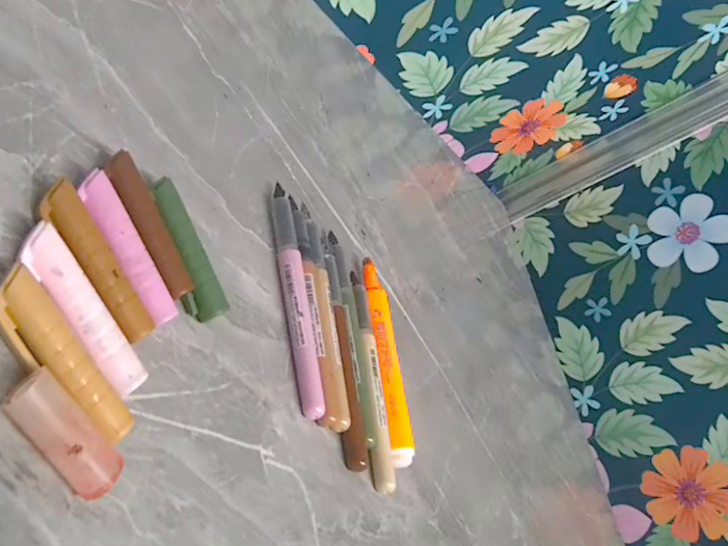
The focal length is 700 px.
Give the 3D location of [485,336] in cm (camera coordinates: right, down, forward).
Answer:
(9.5, 5.1, 61.2)

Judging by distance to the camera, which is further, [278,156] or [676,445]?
[676,445]

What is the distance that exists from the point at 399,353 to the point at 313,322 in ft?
0.379

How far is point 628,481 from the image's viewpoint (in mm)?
816

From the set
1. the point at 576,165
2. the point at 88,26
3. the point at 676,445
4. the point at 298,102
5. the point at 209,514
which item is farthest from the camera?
the point at 576,165

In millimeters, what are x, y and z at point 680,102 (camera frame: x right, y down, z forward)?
(359, -187, 882)

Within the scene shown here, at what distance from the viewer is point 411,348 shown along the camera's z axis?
463mm

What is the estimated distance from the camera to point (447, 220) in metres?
0.656

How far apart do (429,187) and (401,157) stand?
47mm

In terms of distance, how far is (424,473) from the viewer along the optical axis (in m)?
0.405

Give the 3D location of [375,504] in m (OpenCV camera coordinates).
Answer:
(0.002, 0.105, 0.342)

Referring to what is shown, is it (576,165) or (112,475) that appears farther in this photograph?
(576,165)

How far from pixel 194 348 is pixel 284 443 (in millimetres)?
58

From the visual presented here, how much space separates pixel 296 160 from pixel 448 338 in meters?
0.183

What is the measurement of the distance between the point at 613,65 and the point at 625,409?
0.357 m

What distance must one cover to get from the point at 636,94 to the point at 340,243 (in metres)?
0.586

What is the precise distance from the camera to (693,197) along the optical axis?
872 millimetres

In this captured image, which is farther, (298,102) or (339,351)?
(298,102)

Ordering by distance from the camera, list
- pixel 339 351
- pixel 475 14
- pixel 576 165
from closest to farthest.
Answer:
pixel 339 351 → pixel 475 14 → pixel 576 165

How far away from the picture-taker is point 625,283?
0.881 m

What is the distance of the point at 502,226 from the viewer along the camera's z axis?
2.807ft

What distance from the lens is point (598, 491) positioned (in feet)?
2.401

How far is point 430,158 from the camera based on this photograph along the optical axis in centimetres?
69.5
